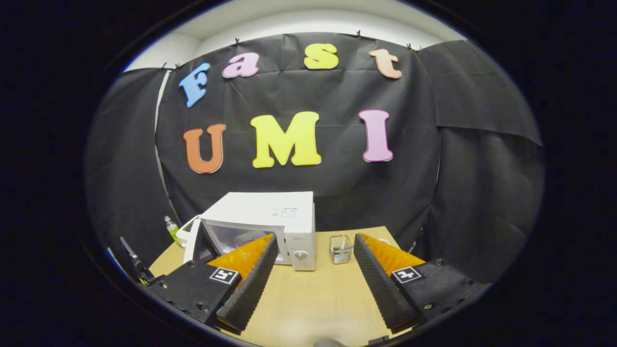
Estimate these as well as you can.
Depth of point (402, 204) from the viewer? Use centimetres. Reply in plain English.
It's roughly 79.7 cm from the lens.
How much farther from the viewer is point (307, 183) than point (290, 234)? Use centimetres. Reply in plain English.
Point (307, 183) is 38.1 cm farther back.
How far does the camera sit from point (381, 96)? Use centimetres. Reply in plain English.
Its depth is about 66.5 cm.
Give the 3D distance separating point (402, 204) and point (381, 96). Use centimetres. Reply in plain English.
Around 71.2 cm, point to point.
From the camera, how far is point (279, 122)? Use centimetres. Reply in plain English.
It's roughly 72.9 cm from the lens.
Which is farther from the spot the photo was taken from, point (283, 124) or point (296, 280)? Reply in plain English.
I'd go with point (283, 124).
